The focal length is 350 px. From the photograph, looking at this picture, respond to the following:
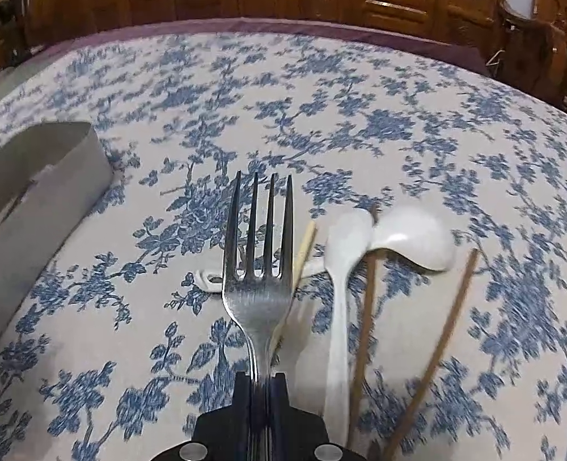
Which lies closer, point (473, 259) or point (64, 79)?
point (473, 259)

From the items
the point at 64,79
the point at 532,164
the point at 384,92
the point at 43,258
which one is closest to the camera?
the point at 43,258

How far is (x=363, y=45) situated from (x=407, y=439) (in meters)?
0.553

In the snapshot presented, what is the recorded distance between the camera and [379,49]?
50.2 cm

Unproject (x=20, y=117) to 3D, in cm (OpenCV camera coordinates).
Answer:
(-41.0, -20.9, 42.5)

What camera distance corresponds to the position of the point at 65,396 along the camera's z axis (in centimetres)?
15.2

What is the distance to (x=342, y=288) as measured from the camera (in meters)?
0.181

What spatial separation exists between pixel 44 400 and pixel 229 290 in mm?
136

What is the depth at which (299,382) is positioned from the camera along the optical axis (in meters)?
0.162

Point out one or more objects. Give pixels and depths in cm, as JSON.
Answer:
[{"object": "steel fork", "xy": [258, 279], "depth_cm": 14.3}, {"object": "blue floral tablecloth", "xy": [516, 154], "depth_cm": 31.4}]

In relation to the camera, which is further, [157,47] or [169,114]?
[157,47]

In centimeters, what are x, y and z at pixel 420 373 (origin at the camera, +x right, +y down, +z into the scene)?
(7.4, 7.2, 16.4)

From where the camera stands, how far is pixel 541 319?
0.602 feet

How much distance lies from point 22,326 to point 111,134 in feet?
0.737

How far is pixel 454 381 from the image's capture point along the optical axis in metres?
0.160

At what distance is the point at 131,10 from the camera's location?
45.92 inches

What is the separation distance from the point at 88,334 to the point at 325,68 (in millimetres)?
408

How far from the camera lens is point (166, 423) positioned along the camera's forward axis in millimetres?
146
